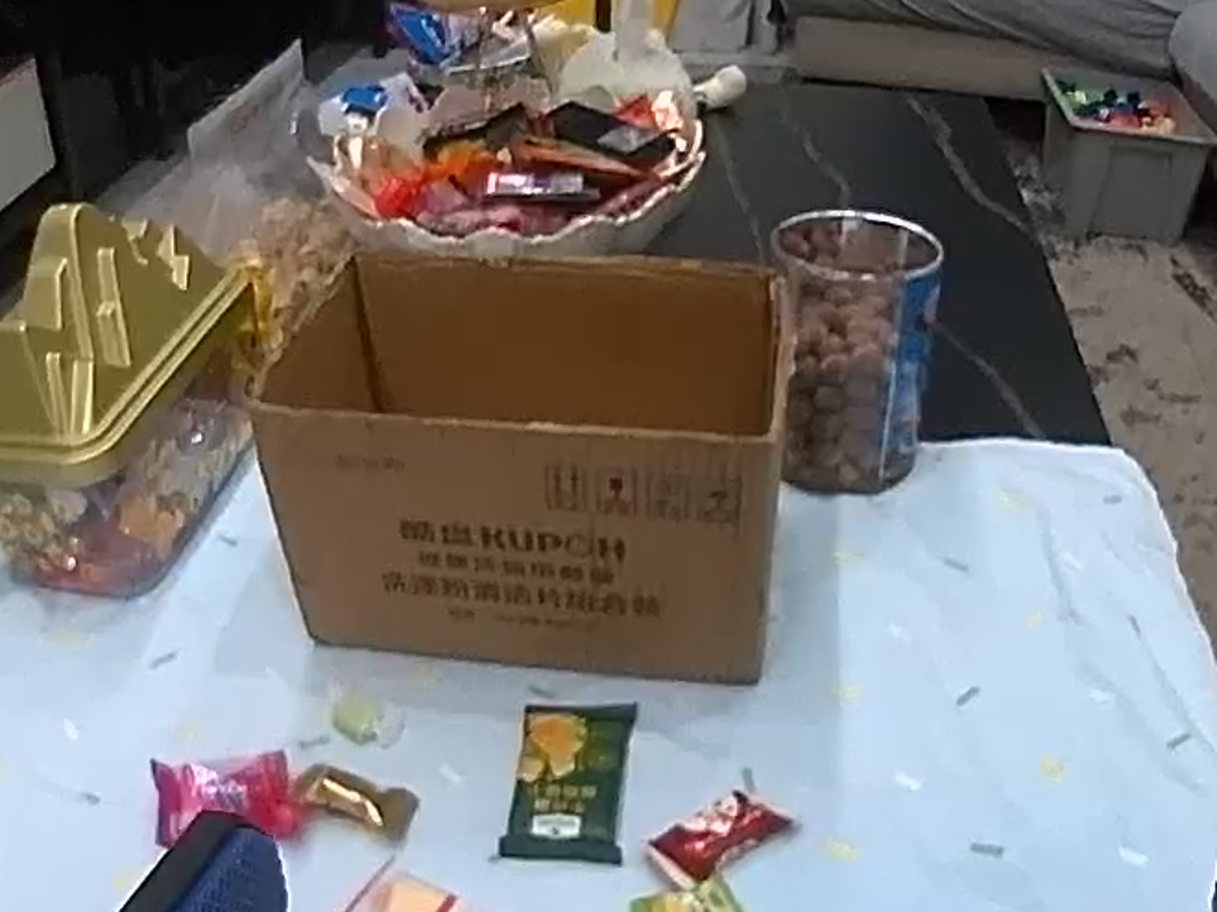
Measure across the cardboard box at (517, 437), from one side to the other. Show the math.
Actual size ≈ 20.0 cm
Edges: (504, 659), (529, 263)
Size in pixels = √((529 - 504)² + (659 - 263)²) = 397 px
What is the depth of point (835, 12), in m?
1.984
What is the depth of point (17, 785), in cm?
45.9
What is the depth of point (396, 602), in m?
0.521
